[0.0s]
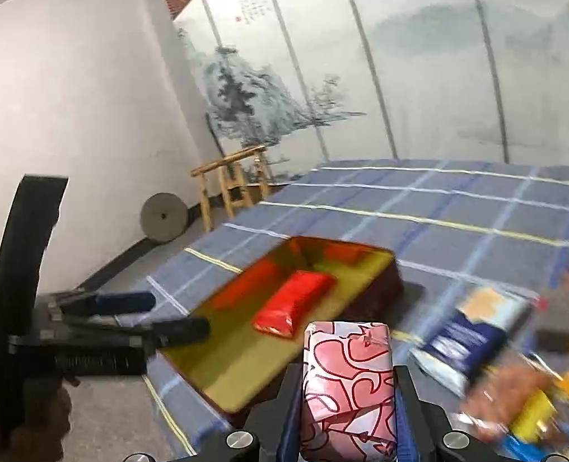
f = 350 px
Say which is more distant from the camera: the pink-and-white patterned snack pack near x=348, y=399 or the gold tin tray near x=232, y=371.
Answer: the gold tin tray
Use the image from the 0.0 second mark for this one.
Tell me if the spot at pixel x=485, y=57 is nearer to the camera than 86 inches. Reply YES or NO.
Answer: YES
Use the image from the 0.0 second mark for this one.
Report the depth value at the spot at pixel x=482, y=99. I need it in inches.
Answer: approximately 39.3 inches
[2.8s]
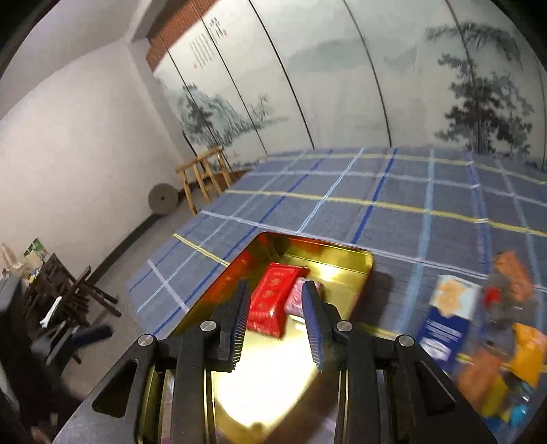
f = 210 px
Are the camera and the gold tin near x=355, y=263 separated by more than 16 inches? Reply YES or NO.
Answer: NO
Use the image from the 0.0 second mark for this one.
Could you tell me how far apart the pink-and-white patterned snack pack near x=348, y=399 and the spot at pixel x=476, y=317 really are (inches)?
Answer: approximately 9.0 inches
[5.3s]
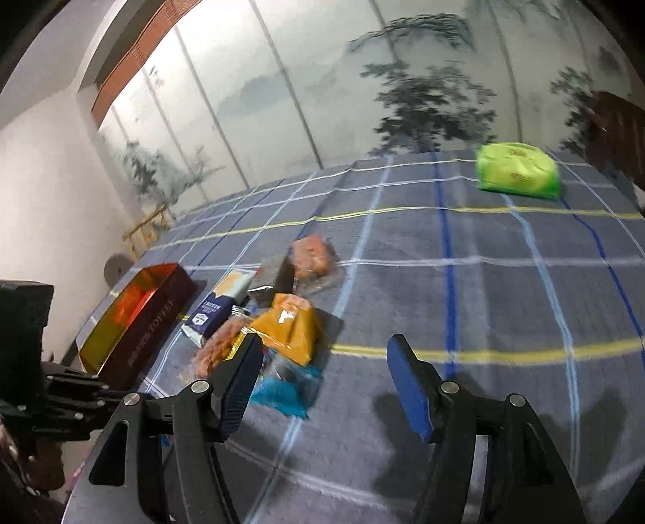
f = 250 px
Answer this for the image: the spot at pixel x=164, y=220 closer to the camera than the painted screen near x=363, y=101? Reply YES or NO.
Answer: NO
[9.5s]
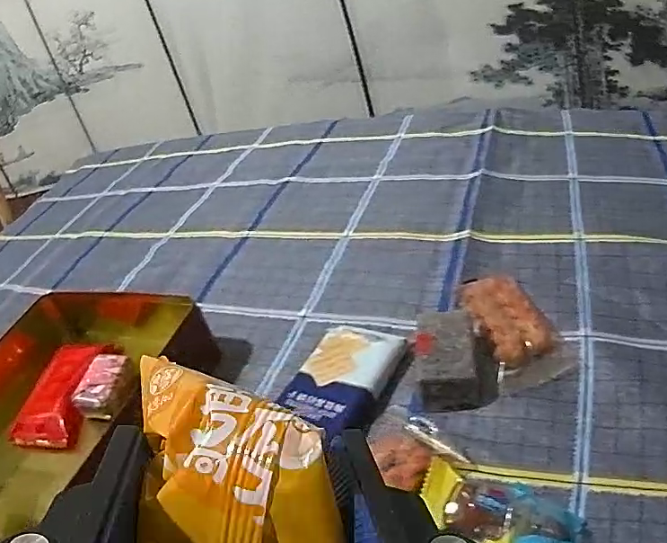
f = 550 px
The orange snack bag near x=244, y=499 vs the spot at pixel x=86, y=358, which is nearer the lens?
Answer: the orange snack bag near x=244, y=499
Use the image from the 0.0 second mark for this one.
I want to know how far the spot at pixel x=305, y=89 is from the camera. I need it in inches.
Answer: approximately 66.0 inches
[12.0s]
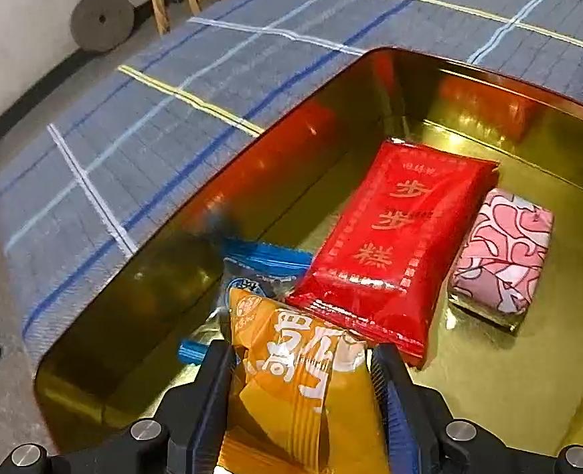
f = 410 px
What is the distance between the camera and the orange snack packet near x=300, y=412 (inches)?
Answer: approximately 3.8 inches
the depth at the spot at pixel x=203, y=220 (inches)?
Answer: approximately 6.9 inches
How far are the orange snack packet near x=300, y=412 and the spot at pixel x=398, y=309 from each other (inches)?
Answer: approximately 2.7 inches
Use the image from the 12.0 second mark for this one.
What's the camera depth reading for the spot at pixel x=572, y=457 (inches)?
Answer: approximately 2.4 inches
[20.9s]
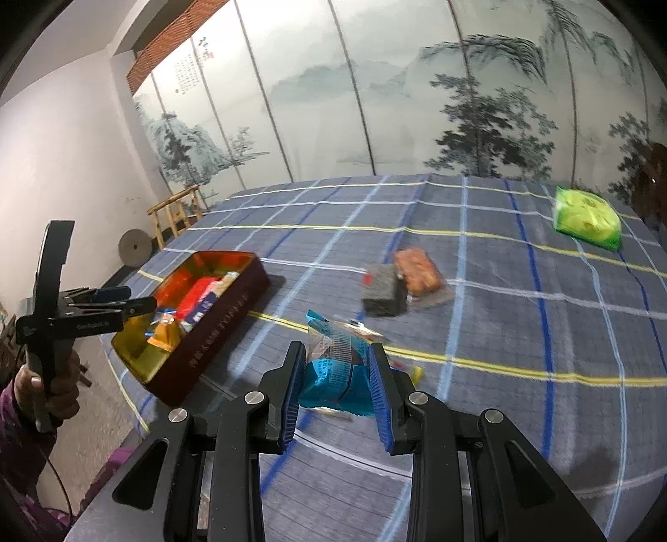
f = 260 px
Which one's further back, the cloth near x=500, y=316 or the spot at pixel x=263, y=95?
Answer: the spot at pixel x=263, y=95
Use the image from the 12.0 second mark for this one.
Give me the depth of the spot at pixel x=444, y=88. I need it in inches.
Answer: approximately 7.5 inches
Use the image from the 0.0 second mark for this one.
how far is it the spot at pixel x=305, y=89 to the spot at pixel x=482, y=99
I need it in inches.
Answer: approximately 36.2 inches
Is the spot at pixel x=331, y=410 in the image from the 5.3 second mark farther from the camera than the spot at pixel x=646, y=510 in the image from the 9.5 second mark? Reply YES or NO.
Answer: NO
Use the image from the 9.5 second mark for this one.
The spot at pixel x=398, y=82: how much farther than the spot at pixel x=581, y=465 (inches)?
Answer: approximately 37.1 inches
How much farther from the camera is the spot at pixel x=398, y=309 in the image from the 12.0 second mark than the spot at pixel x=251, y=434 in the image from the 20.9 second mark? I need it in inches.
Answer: 3.5 inches
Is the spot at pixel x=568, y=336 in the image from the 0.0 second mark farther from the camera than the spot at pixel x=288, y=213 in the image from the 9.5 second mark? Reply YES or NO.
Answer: NO
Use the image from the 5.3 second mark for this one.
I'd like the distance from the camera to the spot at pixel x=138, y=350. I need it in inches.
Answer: approximately 10.3 inches
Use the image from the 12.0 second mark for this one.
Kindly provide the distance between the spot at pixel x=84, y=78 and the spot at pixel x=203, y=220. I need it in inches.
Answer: approximately 112.8 inches
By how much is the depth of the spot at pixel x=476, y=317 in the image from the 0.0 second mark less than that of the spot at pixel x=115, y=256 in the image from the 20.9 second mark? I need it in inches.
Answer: 80.2 inches
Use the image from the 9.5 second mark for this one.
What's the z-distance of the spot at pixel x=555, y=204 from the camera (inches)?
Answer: approximately 18.5 inches
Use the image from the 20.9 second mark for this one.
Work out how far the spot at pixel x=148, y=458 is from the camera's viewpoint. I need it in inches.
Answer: approximately 1.7 inches
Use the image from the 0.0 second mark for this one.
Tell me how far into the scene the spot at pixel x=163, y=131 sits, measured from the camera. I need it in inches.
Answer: approximately 125.7 inches
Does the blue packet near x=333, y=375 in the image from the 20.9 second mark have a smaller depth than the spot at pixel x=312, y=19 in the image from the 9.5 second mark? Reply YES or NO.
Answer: YES
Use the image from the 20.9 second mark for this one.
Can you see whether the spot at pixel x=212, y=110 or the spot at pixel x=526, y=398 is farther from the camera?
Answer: the spot at pixel x=212, y=110
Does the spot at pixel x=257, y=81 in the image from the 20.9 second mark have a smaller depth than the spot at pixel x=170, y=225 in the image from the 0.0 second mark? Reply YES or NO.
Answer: YES
